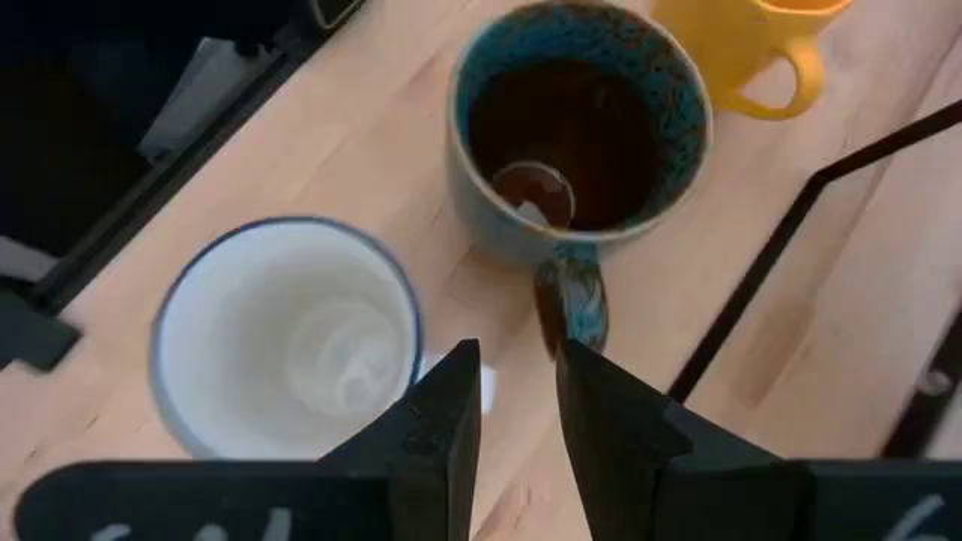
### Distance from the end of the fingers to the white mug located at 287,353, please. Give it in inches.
6.8 inches

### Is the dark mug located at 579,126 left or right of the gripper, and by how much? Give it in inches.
1.6 inches to the right

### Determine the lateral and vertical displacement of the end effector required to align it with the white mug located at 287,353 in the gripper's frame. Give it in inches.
4.2 inches to the left; 2.7 inches down

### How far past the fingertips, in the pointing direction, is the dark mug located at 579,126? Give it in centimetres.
15.4 centimetres

